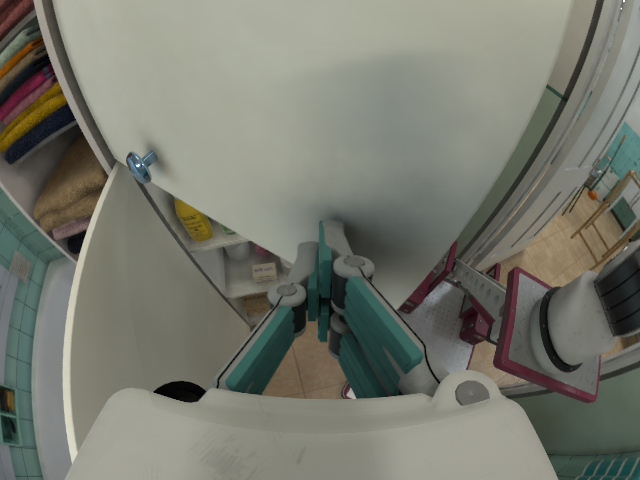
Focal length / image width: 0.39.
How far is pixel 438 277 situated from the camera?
38.47 inches

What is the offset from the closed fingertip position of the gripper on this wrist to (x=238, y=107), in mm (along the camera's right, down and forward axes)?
(-40, -81, -24)

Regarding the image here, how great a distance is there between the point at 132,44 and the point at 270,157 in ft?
0.463

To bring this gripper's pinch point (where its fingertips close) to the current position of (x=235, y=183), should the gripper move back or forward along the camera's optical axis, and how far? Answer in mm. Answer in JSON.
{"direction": "forward", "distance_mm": 33}

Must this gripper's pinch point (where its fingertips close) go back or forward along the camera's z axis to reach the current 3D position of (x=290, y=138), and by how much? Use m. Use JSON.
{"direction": "back", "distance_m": 0.023}

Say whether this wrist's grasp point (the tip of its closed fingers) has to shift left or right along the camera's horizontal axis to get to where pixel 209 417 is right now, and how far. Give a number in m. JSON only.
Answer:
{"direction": "left", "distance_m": 0.017}

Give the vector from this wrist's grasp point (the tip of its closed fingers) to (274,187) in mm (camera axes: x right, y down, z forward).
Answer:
(-27, -46, 13)

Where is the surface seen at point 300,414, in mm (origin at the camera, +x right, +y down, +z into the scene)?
(-3, 30, 35)

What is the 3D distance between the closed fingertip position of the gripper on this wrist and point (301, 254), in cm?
1.3

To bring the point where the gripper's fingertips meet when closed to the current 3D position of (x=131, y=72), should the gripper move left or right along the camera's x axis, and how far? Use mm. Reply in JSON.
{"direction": "left", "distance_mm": 146}

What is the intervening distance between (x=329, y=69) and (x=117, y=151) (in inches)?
15.54

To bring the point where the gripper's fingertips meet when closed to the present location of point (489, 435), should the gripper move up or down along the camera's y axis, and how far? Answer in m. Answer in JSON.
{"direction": "down", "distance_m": 0.016}

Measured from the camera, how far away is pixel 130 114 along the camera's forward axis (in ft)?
0.557

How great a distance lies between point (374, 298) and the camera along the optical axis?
0.225ft

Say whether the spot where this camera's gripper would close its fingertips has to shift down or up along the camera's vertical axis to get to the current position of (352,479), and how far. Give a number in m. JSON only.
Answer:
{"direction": "down", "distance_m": 0.016}

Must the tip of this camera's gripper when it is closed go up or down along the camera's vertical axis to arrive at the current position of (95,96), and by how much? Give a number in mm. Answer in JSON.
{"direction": "up", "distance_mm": 202}

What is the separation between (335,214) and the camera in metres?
0.132

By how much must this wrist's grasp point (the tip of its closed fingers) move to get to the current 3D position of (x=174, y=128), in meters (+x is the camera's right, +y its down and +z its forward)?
(-0.109, -0.099, 0.020)

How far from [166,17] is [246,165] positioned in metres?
0.105

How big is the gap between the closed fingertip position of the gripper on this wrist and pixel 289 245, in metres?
0.065
